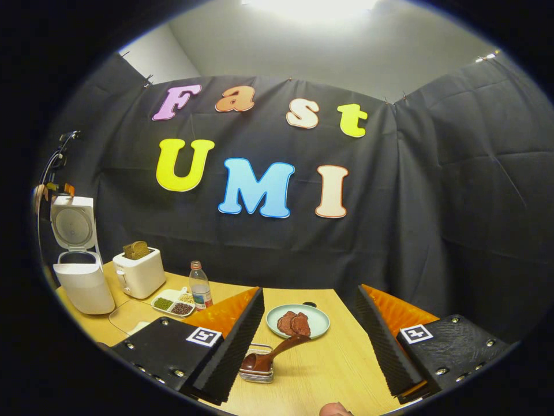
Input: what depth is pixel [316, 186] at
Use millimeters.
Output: That's 972 millimeters.
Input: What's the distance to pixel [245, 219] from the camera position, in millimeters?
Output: I'd say 955 millimeters.
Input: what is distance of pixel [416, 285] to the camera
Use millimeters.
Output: I'd say 570 millimeters.
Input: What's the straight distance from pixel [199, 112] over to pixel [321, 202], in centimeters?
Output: It's about 96.8 centimeters.
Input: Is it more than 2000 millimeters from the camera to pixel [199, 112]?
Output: Nope
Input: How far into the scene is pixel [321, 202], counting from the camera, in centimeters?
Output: About 96.3 centimeters from the camera.
